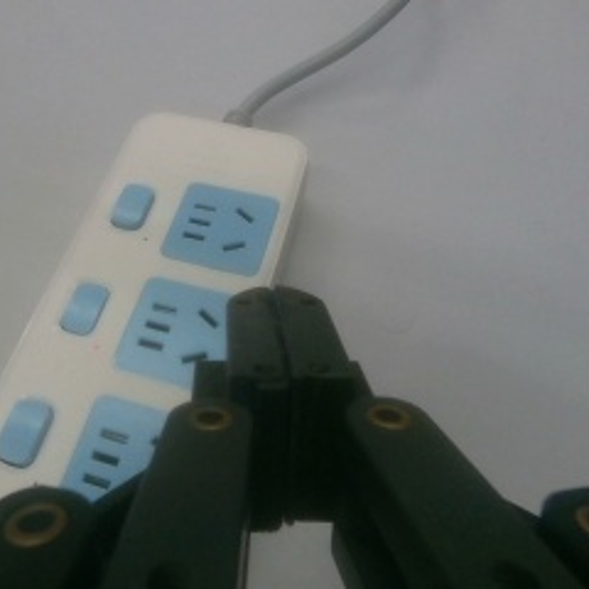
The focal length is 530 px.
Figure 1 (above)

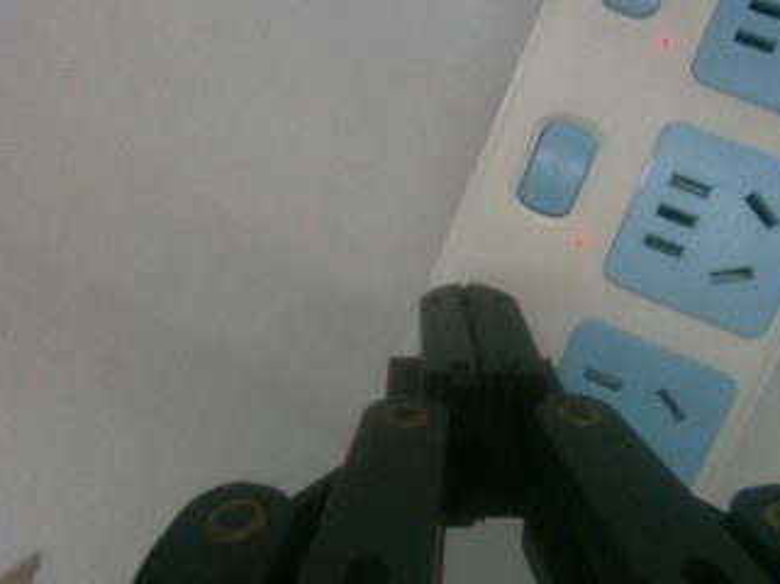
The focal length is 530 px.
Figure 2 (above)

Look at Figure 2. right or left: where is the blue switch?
right
